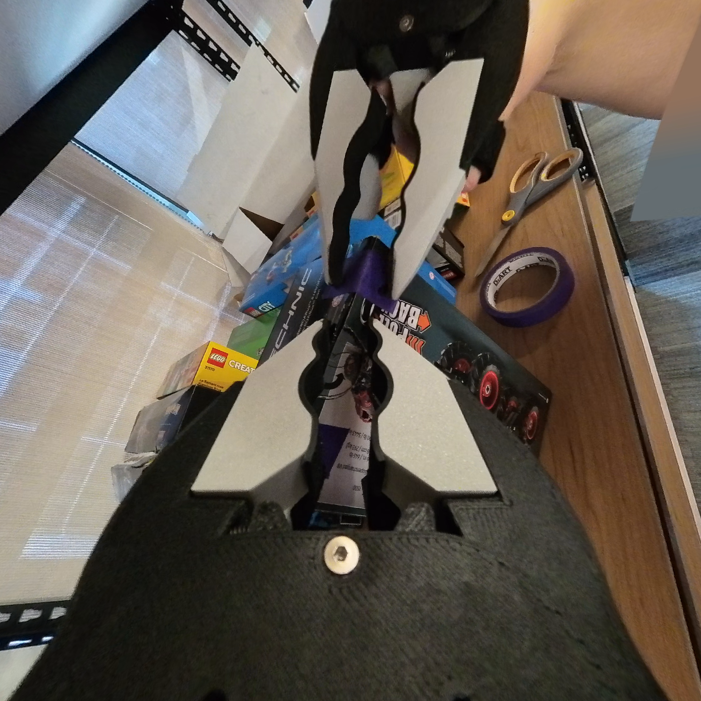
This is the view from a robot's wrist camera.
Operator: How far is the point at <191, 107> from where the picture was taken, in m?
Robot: 0.734
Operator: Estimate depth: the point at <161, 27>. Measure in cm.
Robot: 69.1
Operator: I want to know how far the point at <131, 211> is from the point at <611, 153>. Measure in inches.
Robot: 88.0
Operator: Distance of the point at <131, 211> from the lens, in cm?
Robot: 58.3
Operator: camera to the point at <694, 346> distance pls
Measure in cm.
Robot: 107.4
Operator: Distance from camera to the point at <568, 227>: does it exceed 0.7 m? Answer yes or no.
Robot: no
